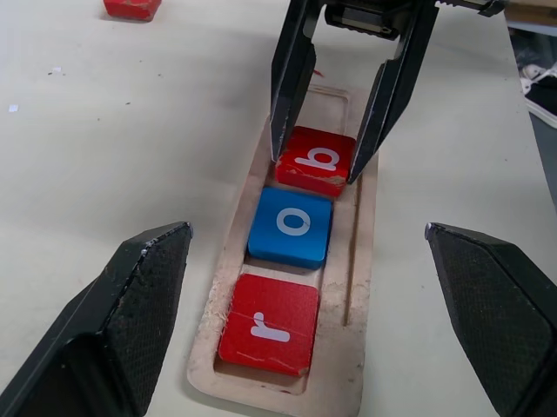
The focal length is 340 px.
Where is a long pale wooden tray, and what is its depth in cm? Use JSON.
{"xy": [329, 391], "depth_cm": 11.5}
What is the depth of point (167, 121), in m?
0.185
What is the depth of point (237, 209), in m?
0.153
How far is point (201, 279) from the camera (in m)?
0.140
